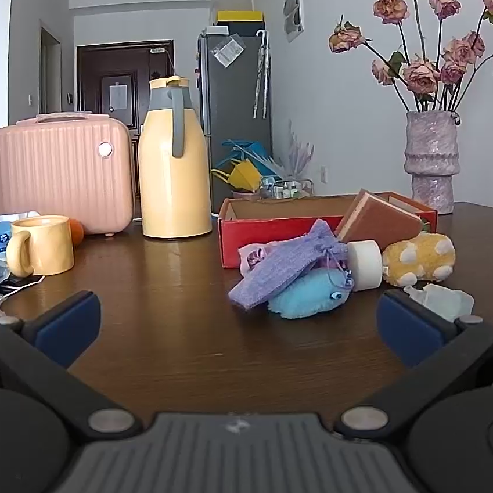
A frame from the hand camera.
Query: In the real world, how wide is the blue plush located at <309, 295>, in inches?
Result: Approximately 1.8 inches.
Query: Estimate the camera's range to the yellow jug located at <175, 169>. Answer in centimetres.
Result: Roughly 80.8 centimetres.
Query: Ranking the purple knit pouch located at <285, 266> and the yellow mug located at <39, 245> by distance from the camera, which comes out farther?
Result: The more distant is the yellow mug.
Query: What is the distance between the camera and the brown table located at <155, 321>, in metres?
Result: About 0.441 metres.
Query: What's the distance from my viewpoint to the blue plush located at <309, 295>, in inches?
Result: Around 16.8 inches.
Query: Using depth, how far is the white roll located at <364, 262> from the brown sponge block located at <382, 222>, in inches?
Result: Looks like 2.6 inches.
